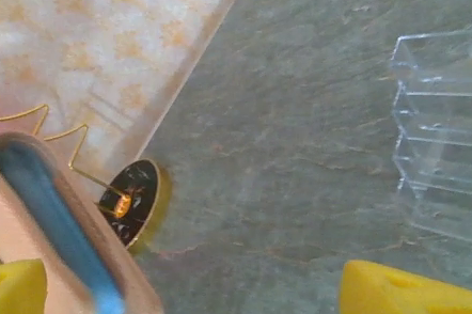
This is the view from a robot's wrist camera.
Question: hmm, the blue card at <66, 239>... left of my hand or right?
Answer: Left.

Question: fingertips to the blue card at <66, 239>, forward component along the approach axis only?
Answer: 20 millimeters.

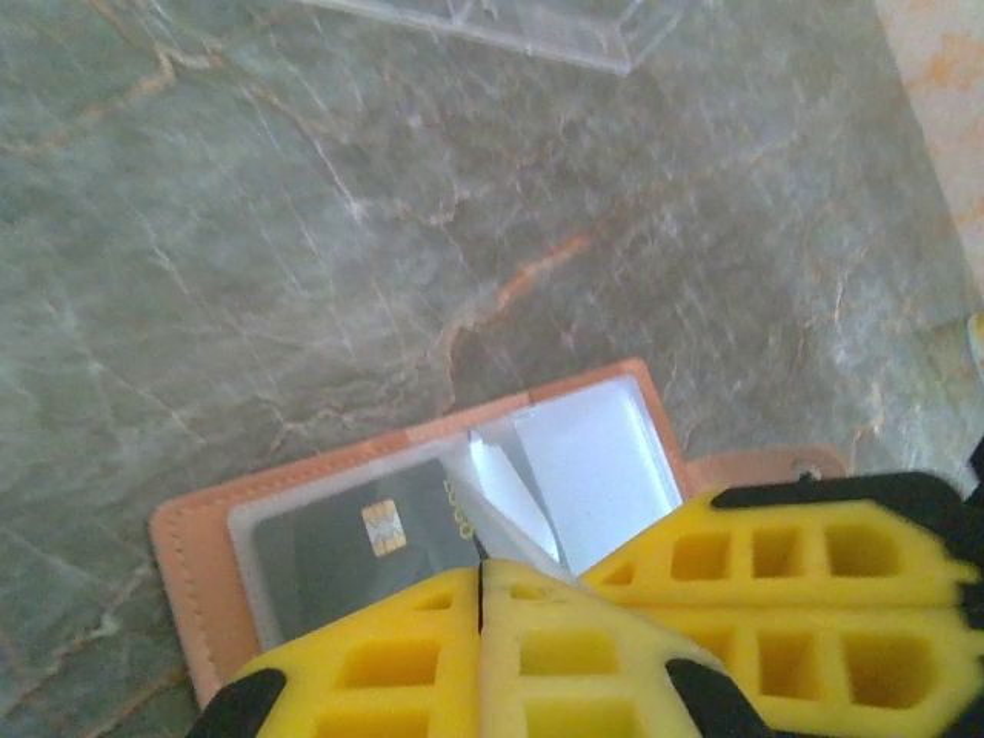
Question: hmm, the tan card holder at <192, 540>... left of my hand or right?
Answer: Left.

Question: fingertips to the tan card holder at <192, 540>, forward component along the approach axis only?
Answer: 22 millimeters.

